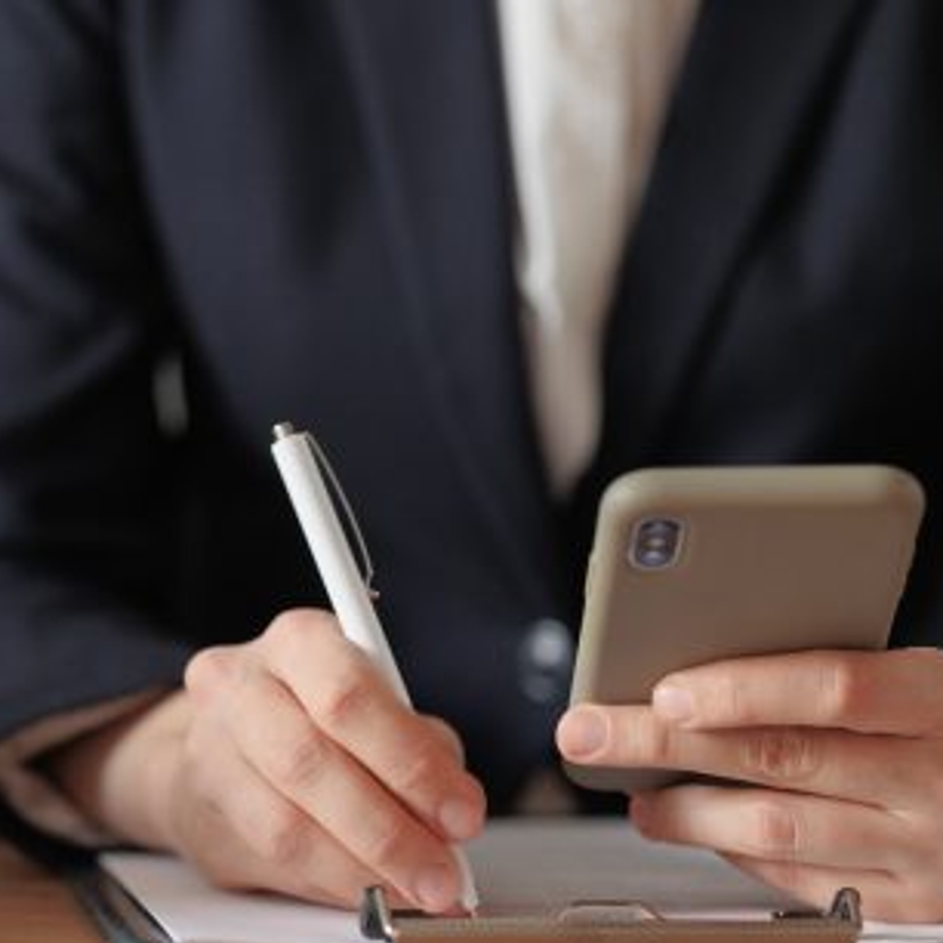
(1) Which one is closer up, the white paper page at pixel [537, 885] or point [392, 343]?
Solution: the white paper page at pixel [537, 885]
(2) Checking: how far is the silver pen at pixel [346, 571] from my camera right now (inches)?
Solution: 34.3 in
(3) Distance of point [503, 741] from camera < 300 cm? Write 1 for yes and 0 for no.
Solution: 1
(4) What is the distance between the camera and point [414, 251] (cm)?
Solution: 116.5 cm
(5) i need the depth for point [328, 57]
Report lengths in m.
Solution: 1.202 m
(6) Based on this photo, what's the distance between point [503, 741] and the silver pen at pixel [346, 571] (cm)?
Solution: 31.9 cm
